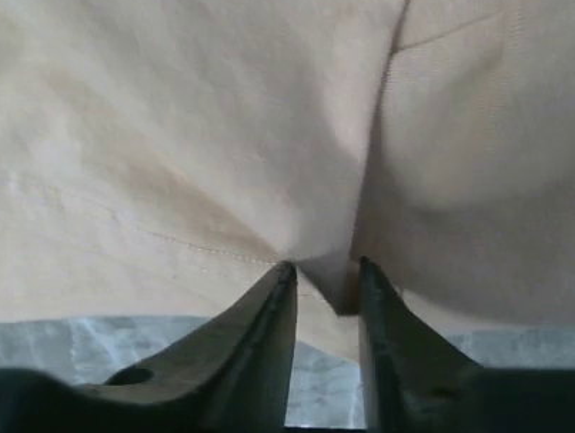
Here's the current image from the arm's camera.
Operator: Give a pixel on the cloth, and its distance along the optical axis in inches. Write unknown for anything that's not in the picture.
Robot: 166,53, 5.8 inches
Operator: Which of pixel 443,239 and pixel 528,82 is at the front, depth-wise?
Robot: Pixel 528,82
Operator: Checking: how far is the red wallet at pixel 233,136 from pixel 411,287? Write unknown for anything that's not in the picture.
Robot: unknown
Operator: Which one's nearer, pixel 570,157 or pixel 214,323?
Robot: Pixel 214,323
